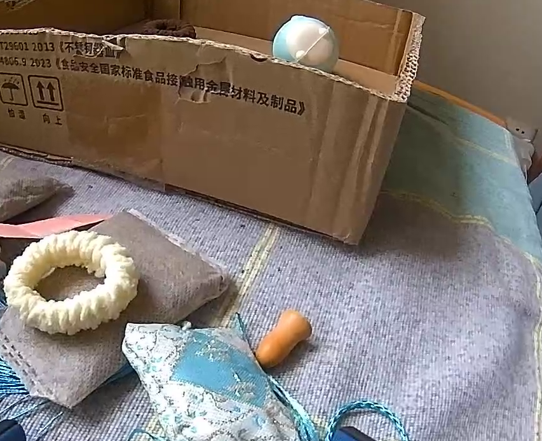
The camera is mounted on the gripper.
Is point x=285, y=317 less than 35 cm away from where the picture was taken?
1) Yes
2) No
1) Yes
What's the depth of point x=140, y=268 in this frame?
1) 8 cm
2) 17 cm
2) 17 cm
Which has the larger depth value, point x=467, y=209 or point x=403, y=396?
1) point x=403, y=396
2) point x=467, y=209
2) point x=467, y=209
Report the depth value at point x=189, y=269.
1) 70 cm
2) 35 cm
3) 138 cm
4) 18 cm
4) 18 cm
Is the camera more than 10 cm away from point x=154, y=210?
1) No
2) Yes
2) Yes
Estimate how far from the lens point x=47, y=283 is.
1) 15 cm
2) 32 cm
1) 15 cm
